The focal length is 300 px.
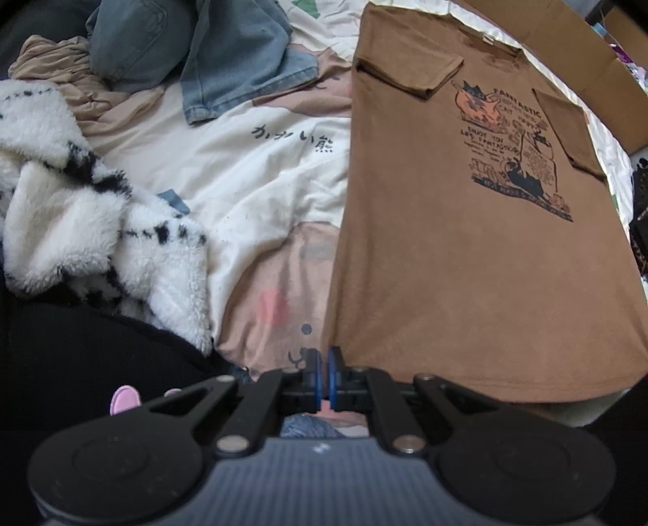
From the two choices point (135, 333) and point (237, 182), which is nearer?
point (135, 333)

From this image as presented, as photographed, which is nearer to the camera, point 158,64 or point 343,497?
point 343,497

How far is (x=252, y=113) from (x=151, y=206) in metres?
0.153

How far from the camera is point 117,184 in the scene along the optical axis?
8.13 inches

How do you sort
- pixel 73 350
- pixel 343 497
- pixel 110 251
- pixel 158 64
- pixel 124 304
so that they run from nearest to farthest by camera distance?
pixel 343 497 < pixel 73 350 < pixel 110 251 < pixel 124 304 < pixel 158 64

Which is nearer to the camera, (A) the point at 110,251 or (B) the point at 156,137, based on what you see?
(A) the point at 110,251

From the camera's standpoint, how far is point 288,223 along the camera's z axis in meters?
0.282

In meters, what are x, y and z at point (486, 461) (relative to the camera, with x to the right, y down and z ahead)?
(0.035, 0.037, 0.047)

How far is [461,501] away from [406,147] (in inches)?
12.31

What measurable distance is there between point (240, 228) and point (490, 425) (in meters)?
0.239

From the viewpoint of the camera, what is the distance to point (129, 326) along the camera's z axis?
0.192m

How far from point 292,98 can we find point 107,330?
0.302m

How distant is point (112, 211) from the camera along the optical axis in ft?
0.635

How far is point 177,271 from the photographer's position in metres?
0.215

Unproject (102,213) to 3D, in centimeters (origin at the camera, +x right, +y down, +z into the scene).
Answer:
(-17.2, -5.6, 18.5)

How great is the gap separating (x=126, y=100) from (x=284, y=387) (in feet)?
1.359

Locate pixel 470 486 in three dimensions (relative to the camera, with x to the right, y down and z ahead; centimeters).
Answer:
(2.8, 3.8, 4.1)

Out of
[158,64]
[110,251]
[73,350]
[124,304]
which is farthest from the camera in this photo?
[158,64]

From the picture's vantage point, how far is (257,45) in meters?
0.302

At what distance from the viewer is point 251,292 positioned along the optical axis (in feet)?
0.877

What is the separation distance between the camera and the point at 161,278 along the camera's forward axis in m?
0.217

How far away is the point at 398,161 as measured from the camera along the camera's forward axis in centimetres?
27.4

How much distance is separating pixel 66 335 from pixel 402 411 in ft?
0.701
